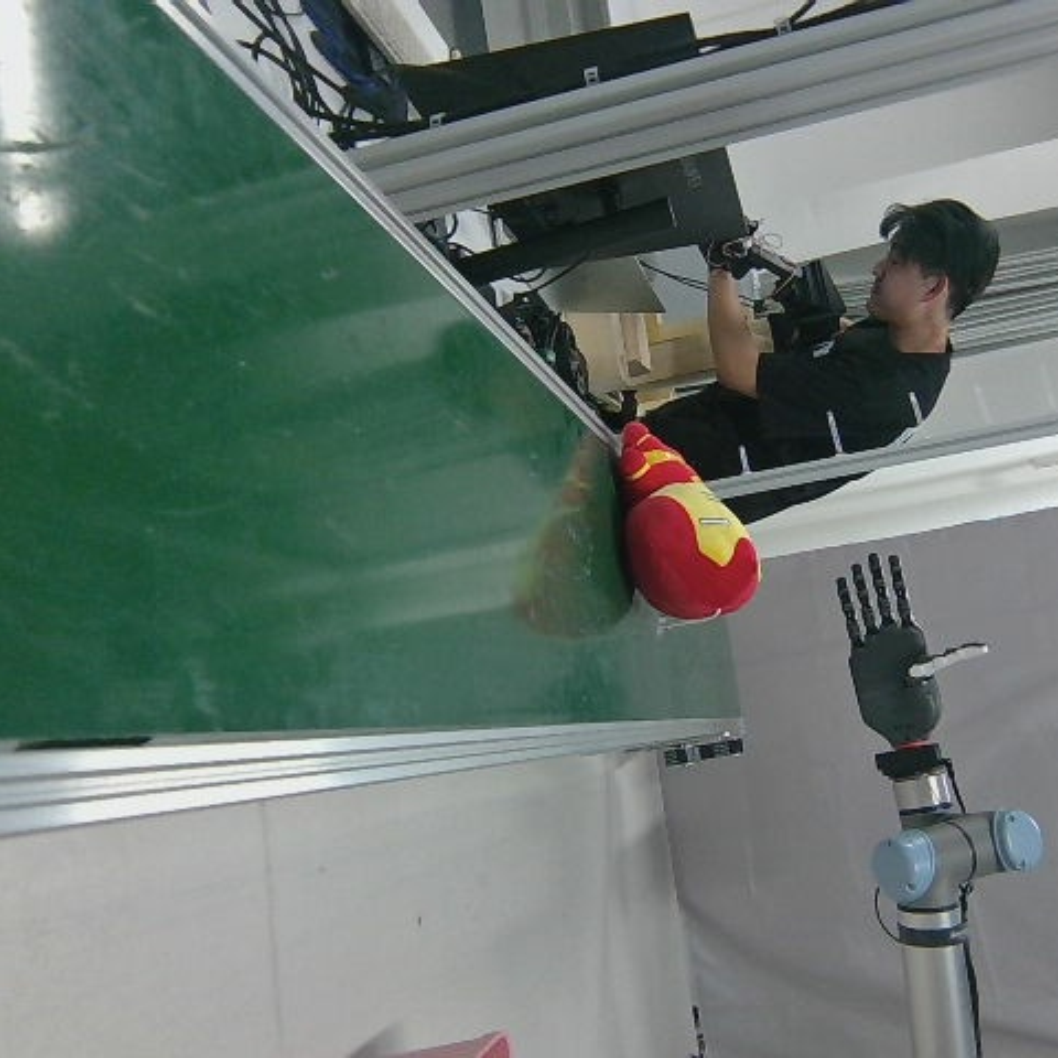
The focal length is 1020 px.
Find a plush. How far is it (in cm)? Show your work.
Location: (695, 563)
Edges: (622, 481), (736, 606)
Size in pixels = sqrt((736 - 622)^2 + (606 - 481)^2) = 169 px
Physical size ≈ 15.7 cm
Depth = focal length * physical size / size in pixels = 1020 * 15.7 / 169 = 94.8 cm
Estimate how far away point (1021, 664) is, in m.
1.69
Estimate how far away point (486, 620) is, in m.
0.55
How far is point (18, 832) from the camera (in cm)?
23.1
